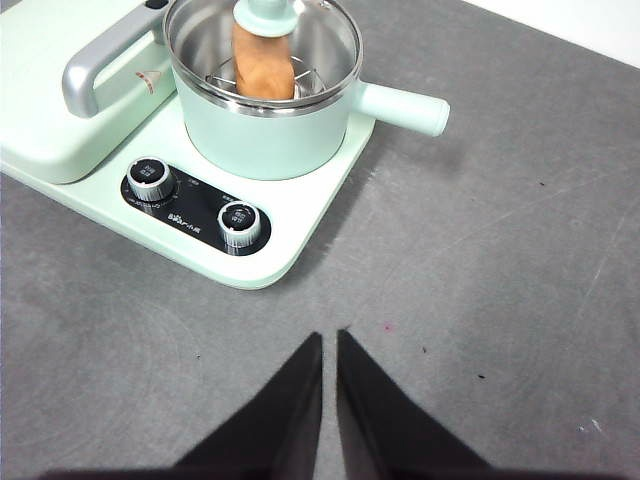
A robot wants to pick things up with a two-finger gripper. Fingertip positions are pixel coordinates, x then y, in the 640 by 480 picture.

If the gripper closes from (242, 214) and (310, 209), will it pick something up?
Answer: No

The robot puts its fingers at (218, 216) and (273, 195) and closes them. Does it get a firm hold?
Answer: No

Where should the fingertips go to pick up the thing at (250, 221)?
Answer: [[206, 229], [274, 225]]

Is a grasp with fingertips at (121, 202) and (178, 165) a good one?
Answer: Yes

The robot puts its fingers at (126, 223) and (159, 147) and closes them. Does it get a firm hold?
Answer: No

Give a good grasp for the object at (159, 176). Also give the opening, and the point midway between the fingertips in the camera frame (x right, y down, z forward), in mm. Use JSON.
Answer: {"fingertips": [[132, 153], [173, 217]], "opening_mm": 77, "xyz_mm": [-148, -45, 381]}

